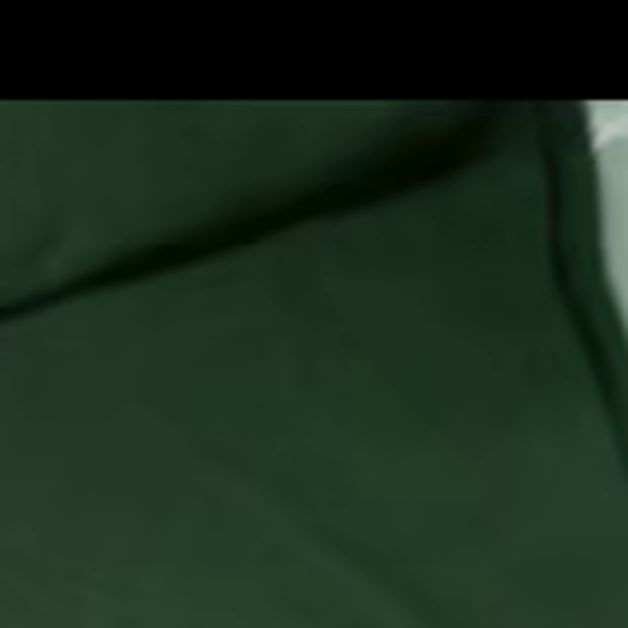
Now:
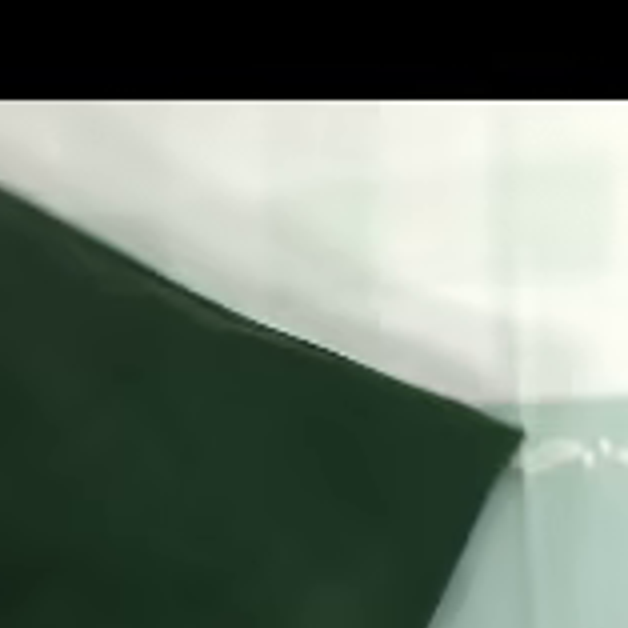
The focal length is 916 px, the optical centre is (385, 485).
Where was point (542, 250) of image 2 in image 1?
out of view
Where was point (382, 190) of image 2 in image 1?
out of view
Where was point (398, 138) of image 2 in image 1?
out of view
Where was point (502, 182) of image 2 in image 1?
out of view
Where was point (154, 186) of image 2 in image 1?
out of view
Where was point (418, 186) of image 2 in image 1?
out of view
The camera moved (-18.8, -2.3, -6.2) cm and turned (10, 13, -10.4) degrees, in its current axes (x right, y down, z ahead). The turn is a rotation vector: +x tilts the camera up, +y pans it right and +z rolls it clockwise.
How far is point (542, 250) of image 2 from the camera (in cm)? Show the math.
Match in image 1: out of view, so can't triangulate
Estimated depth: about 30.4 cm
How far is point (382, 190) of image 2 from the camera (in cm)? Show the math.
Match in image 1: out of view, so can't triangulate
Estimated depth: about 31.7 cm
